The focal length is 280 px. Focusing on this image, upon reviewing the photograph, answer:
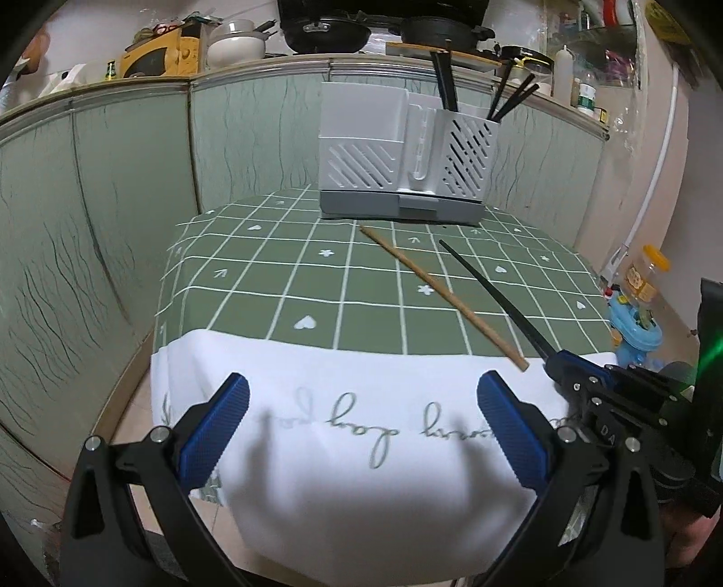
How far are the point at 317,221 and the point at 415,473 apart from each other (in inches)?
12.08

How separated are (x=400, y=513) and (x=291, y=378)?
100mm

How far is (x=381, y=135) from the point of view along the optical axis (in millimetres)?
301

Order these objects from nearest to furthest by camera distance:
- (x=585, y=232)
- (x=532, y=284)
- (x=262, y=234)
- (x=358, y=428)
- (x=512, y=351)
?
1. (x=358, y=428)
2. (x=512, y=351)
3. (x=532, y=284)
4. (x=262, y=234)
5. (x=585, y=232)

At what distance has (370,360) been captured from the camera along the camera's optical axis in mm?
182

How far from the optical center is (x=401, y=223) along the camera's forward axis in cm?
36.0

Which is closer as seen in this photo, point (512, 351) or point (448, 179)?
point (512, 351)

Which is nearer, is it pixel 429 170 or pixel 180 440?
pixel 180 440

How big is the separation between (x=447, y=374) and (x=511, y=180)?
74.6 centimetres

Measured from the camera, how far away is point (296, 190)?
0.451 metres

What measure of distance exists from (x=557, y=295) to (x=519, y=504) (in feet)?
0.787

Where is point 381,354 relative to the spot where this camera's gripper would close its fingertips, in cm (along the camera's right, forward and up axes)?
(1.4, 5.6, -0.2)

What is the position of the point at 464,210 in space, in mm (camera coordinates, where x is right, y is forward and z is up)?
(146, 360, 127)

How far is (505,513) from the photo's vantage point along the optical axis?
9.7 centimetres

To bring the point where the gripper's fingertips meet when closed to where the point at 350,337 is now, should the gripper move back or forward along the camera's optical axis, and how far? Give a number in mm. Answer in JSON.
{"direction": "forward", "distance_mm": 66}

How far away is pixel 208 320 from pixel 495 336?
22.5 centimetres

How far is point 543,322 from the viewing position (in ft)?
0.728

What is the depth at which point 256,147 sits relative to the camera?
26.94 inches

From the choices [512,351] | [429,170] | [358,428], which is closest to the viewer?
[358,428]

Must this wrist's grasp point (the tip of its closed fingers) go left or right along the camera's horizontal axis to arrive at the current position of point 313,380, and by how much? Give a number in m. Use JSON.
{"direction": "left", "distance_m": 0.029}

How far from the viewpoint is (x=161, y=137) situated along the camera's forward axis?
0.523 m

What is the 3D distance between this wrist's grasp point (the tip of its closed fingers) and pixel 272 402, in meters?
0.058

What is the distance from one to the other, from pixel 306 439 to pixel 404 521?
65 mm

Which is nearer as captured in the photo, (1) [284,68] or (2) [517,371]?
(2) [517,371]

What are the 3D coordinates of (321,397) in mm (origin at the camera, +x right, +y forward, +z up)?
(-22, 149, -55)

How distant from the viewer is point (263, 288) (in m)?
0.231

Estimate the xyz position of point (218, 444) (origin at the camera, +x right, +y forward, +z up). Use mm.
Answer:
(-50, 78, -50)
